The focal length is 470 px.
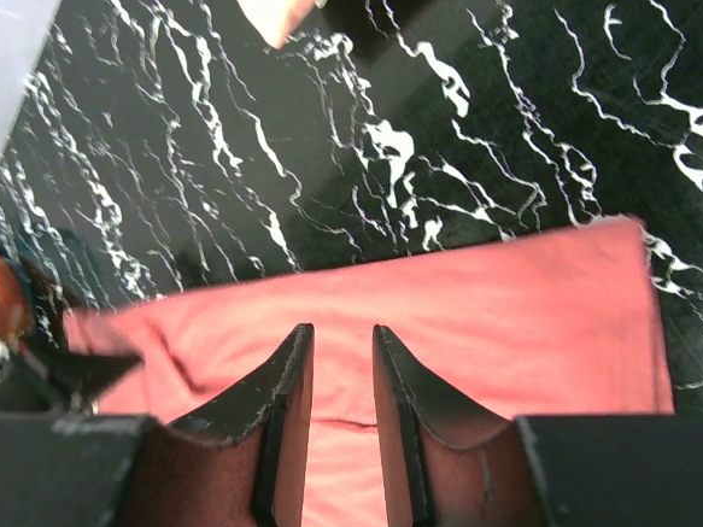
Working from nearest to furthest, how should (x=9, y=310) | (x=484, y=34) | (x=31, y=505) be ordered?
(x=31, y=505), (x=484, y=34), (x=9, y=310)

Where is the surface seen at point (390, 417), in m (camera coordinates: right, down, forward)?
(0.008, 0.032, 0.098)

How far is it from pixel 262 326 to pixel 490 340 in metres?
0.199

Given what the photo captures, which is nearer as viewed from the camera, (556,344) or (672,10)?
(672,10)

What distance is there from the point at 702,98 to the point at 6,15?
596 millimetres

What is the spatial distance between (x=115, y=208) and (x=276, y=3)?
33.5 centimetres

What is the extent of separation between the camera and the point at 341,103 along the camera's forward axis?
12.97 inches

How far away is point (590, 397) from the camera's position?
0.273 meters

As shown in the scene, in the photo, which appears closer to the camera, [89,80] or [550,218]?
[550,218]

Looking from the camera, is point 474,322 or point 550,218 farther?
point 474,322

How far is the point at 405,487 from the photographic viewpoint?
74 millimetres

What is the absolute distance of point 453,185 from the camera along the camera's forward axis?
0.297m

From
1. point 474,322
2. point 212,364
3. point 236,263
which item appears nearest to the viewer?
point 474,322

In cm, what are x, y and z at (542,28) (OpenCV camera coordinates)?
(10.2, -12.6, 25.4)

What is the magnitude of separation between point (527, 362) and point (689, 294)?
0.093 metres

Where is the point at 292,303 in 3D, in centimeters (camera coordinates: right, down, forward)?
(-4.9, 3.3, 38.8)

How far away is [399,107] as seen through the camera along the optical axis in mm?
307

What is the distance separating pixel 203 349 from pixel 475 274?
0.932ft

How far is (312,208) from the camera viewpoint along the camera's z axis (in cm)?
36.2

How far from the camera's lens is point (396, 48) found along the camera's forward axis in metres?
0.300

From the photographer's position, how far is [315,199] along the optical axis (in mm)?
359

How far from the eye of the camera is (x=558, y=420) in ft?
0.114

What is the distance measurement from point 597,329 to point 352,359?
17.2 cm
